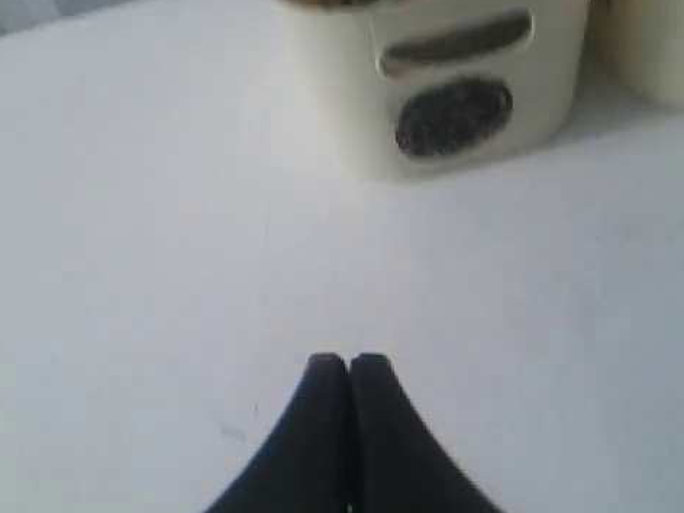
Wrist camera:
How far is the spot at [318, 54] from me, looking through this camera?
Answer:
35.5 centimetres
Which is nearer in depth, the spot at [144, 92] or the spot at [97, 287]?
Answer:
The spot at [97, 287]
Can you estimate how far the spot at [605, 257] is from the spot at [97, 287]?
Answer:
29.6 centimetres
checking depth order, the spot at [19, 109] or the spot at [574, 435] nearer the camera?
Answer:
The spot at [574, 435]
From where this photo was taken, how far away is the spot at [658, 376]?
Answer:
33.3 centimetres
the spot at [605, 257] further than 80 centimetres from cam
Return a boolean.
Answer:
False
